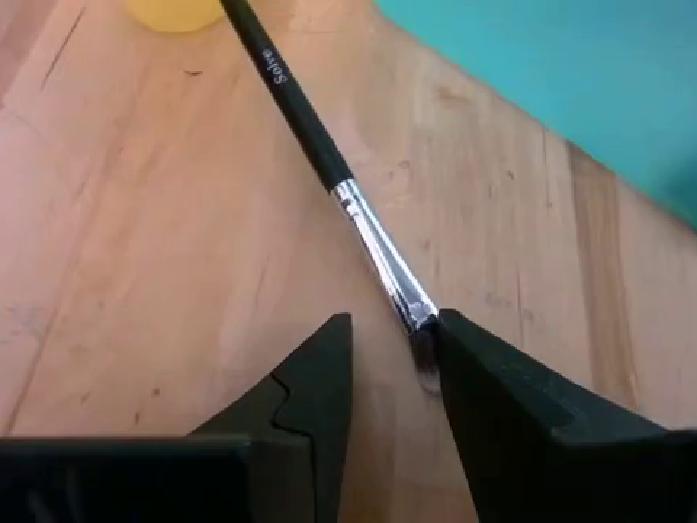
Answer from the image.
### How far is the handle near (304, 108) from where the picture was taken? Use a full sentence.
From where the picture was taken, the handle near (304, 108) is about 132 mm away.

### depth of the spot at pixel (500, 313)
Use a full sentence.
The depth at the spot at pixel (500, 313) is 112 mm.

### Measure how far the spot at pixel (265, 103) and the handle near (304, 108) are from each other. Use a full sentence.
The real-world distance between the spot at pixel (265, 103) and the handle near (304, 108) is approximately 18 mm.

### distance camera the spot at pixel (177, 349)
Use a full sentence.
From the viewpoint of this photo, the spot at pixel (177, 349) is 113 mm away.

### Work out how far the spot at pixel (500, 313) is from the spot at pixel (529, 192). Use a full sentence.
Measured in 3D, the distance from the spot at pixel (500, 313) to the spot at pixel (529, 192) is 35 mm.

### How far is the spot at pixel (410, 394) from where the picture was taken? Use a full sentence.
From the lens, the spot at pixel (410, 394) is about 106 mm away.

